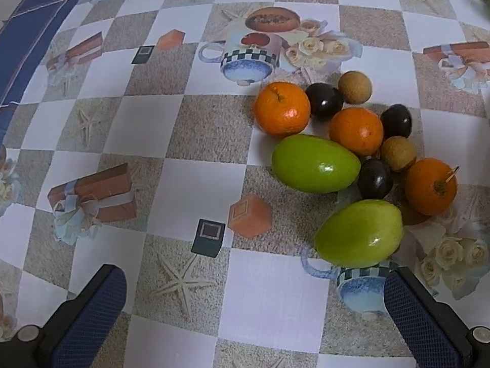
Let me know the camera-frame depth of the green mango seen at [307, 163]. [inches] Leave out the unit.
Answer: 7.3
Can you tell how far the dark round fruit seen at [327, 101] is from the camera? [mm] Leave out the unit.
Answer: 213
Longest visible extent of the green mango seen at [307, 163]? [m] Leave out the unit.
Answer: 0.054
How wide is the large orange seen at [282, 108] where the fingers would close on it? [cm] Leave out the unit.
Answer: 3.9
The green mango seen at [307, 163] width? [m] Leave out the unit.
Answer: 0.034
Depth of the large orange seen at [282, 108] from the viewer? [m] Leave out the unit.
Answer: 0.203
